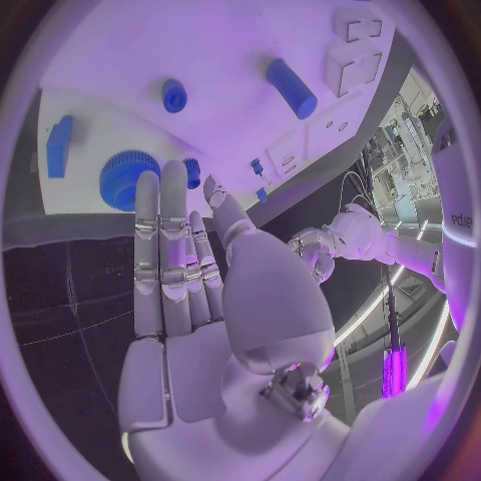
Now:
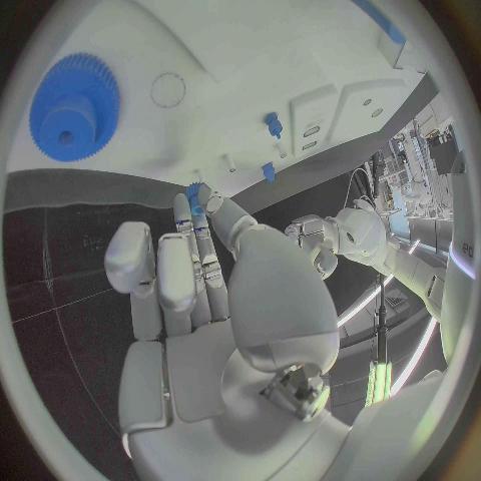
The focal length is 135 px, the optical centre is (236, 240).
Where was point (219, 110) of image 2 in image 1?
[219, 168]
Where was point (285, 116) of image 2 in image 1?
[265, 158]
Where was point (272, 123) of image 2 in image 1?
[255, 166]
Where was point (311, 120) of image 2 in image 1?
[285, 154]
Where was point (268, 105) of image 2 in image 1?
[250, 155]
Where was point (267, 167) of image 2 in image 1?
[260, 192]
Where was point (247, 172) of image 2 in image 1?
[244, 199]
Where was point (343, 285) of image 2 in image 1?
[354, 284]
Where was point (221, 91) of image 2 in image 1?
[218, 158]
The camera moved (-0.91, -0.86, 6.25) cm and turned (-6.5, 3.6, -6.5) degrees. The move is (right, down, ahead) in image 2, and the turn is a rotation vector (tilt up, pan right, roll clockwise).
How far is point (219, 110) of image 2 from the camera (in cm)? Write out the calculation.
Match in image 1: (219, 168)
Lens distortion: too large to triangulate
Depth ≈ 9.5 cm
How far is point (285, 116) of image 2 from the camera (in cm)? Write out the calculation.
Match in image 1: (265, 158)
Lens distortion: too large to triangulate
Depth ≈ 12.1 cm
